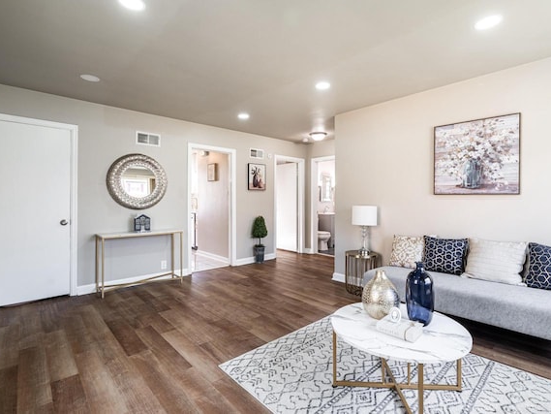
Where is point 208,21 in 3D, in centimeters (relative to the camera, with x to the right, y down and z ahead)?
(-50, -140, 219)

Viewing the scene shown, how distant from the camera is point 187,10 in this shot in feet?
6.76

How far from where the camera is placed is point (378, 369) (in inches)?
84.3

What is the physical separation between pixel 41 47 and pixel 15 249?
2.42 m

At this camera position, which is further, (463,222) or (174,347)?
(463,222)

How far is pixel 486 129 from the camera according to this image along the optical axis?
119 inches

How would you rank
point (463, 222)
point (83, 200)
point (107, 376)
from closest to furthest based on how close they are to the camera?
point (107, 376) → point (463, 222) → point (83, 200)

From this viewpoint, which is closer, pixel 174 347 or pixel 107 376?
pixel 107 376

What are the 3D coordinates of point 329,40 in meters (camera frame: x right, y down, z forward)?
(0.46, -1.40, 2.40)

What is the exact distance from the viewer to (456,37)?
2323 mm

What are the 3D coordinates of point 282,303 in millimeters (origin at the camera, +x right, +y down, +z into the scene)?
(88, 1194, 3544)

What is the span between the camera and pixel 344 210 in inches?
173

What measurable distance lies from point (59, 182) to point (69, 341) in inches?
84.7

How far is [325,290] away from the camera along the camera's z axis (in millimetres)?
4063

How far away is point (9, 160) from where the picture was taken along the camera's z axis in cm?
352

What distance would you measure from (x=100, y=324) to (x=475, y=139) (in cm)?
446

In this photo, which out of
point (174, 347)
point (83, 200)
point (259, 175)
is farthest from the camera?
point (259, 175)

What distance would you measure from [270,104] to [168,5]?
211 cm

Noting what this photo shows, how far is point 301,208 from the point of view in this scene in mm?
6933

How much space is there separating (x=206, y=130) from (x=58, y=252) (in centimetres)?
288

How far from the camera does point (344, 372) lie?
6.92ft

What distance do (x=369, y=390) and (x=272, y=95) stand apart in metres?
3.27

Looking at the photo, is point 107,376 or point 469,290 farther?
point 469,290
